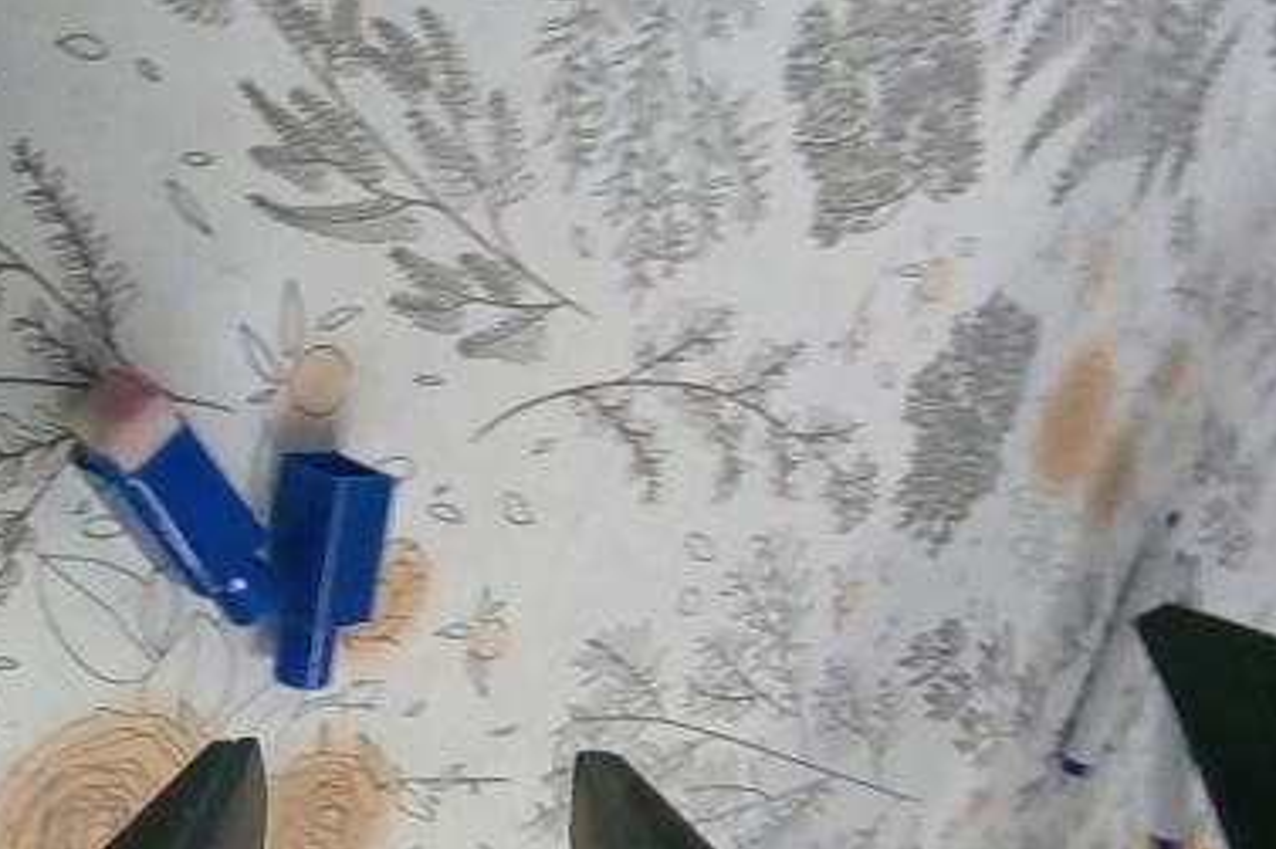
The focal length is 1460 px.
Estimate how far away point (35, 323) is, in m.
0.174
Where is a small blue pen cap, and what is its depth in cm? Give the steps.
Position in the image: (336, 495)
Opposite edges: (302, 689), (341, 455)
Size in the image = √((341 - 302)² + (689 - 455)²) = 237 px
Actual size ≈ 3.5 cm
Distance from the camera = focal length · actual size / size in the image = 1460 · 3.5 / 237 = 21.6 cm
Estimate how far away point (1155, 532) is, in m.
0.448
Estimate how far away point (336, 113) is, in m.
0.193
